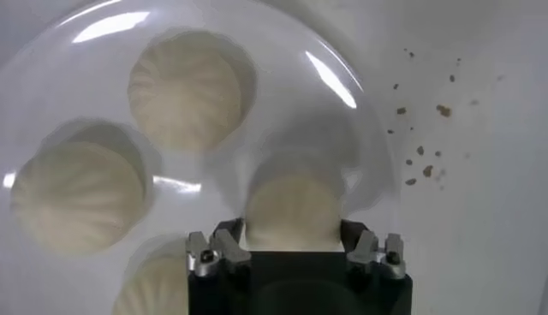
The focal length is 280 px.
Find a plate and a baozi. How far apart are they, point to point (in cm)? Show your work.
Plate: pixel (311, 128), depth ~ 23.1 cm
Baozi: pixel (77, 190), depth ~ 17.5 cm
Gap in the image plane ~ 16.0 cm
Depth gap = 23.1 - 17.5 = 5.6 cm
Total distance = sqrt(gap in the image plane**2 + depth gap**2) = sqrt(16.0**2 + 5.6**2) = 17.0 cm
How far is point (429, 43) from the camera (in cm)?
24.6
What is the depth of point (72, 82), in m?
0.201
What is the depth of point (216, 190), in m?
0.230
